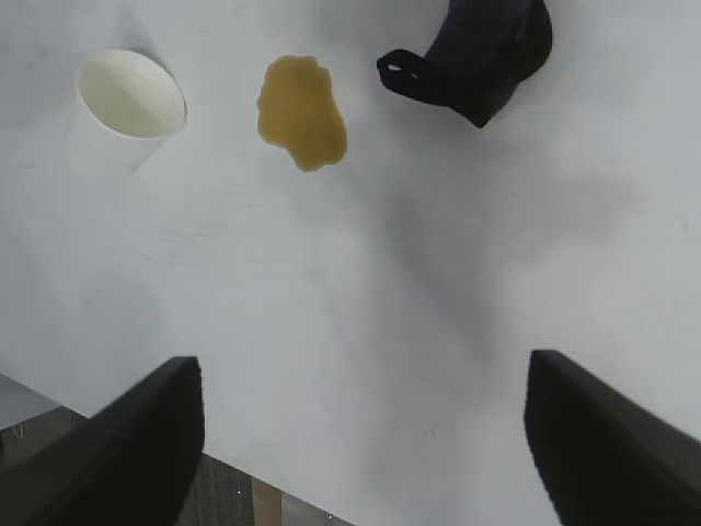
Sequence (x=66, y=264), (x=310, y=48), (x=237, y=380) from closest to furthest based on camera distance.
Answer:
(x=310, y=48)
(x=237, y=380)
(x=66, y=264)

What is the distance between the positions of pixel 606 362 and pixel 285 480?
0.23 metres

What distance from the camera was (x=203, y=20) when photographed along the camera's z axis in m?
0.38

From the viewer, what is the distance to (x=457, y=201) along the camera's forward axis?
0.30 metres

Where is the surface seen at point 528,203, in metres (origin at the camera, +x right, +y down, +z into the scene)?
(0.086, -0.024, 0.279)

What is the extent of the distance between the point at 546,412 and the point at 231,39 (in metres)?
0.33

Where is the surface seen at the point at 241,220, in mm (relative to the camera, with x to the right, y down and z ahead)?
(-77, -21, 384)

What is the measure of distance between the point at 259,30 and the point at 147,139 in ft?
0.39

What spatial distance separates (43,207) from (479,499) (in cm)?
44.0

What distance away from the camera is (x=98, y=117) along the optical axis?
15.36 inches

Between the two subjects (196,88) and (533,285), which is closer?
(533,285)

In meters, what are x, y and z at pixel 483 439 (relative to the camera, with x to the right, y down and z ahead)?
(0.071, 0.103, 0.308)

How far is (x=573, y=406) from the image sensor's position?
9.8cm

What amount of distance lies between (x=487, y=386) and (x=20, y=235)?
463mm

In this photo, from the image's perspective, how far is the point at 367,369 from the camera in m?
0.34

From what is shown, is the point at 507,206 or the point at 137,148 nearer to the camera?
the point at 507,206

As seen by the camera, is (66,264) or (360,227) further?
(66,264)

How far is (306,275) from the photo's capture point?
1.182 ft

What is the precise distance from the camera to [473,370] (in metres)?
0.31

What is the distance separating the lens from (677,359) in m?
0.25

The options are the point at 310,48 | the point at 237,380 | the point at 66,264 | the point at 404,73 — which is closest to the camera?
the point at 404,73

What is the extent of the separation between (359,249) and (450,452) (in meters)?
0.13

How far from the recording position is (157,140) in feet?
1.33
